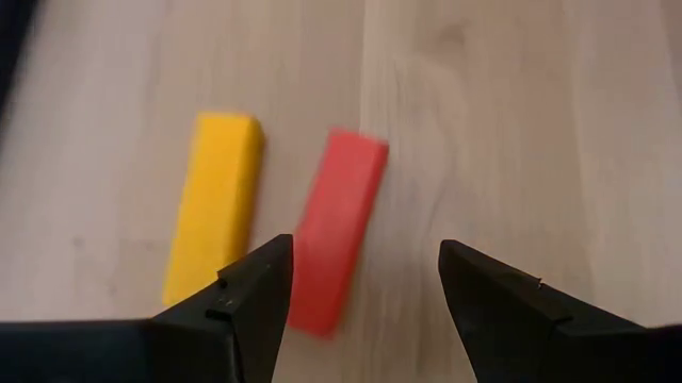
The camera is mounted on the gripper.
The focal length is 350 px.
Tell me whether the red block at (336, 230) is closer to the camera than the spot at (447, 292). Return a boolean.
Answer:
False
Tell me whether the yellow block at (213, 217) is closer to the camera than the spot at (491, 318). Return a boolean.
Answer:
False
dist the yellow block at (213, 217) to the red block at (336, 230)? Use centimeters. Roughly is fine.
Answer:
5 cm
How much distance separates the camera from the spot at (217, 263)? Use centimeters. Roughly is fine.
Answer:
12 cm
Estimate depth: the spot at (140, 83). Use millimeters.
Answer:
158 mm
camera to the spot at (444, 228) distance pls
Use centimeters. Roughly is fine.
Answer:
14 cm
